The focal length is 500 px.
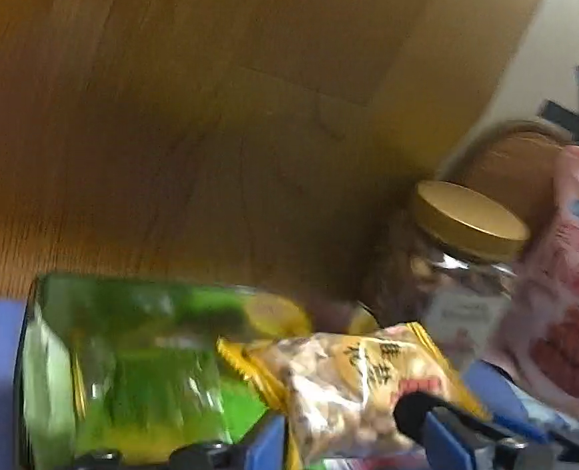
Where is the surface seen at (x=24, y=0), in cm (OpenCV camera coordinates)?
(-15.8, -14.0, 23.7)

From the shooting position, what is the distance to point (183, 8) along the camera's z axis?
26.7 cm

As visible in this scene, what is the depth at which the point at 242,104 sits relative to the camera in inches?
12.36

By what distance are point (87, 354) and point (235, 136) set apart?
0.171 metres

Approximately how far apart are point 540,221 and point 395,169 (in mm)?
167

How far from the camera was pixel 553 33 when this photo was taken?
1.115ft

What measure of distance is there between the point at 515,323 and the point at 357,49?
11.91 inches

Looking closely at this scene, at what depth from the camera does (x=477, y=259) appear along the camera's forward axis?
327mm

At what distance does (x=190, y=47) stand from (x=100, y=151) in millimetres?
88

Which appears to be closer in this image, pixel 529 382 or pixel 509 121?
pixel 509 121

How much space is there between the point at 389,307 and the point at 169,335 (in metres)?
0.172

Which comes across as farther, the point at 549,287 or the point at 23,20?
the point at 549,287

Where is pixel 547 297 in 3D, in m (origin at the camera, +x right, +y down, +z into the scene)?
(0.235, 0.053, 0.410)

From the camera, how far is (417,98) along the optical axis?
335 millimetres

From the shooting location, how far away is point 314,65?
1.006ft

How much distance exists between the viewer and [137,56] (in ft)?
0.911

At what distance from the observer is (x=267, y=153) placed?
13.42 inches

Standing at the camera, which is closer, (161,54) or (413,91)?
(161,54)

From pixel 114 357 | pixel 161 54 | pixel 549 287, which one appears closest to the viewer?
pixel 114 357

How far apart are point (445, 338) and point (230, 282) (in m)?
0.175

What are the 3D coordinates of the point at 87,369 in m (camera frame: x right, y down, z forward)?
(-0.096, 0.059, 0.213)

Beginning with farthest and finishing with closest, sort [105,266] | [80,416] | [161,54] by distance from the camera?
1. [105,266]
2. [161,54]
3. [80,416]

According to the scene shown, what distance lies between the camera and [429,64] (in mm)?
319
